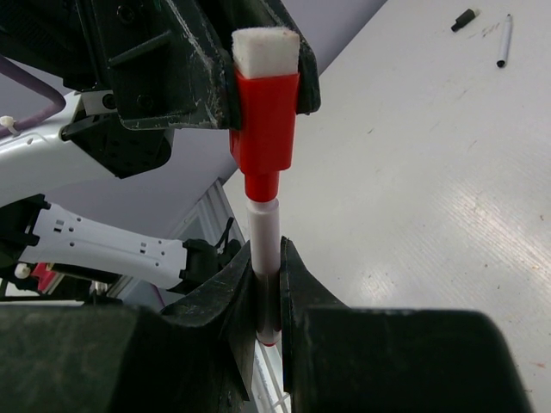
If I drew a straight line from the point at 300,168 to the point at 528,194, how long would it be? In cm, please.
36.6 cm
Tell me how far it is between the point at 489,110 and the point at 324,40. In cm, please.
38.4 cm
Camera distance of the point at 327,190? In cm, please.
57.7 cm
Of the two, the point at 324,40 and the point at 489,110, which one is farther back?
the point at 324,40
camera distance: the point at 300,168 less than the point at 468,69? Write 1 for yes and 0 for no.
0
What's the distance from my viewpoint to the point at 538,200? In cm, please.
36.9 cm
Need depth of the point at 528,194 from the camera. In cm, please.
37.7 cm
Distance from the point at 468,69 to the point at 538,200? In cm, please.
22.5 cm
